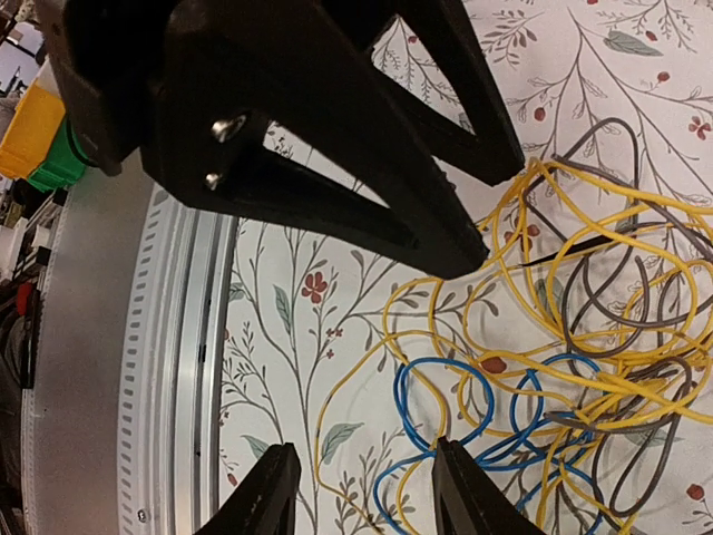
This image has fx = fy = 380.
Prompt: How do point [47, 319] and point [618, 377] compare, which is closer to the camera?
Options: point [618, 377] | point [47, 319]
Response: point [618, 377]

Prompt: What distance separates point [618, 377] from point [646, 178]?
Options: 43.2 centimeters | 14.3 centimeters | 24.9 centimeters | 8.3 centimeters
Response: 8.3 centimeters

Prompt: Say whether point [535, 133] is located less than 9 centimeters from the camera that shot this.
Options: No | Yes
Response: No

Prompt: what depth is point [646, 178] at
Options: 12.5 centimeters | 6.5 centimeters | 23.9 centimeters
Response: 12.5 centimeters

